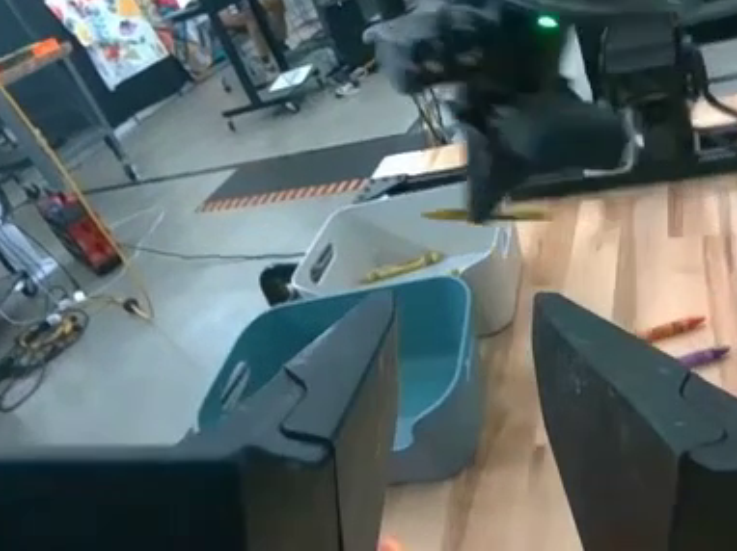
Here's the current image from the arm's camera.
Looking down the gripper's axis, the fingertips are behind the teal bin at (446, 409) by 228 mm.
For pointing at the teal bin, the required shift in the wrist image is down.
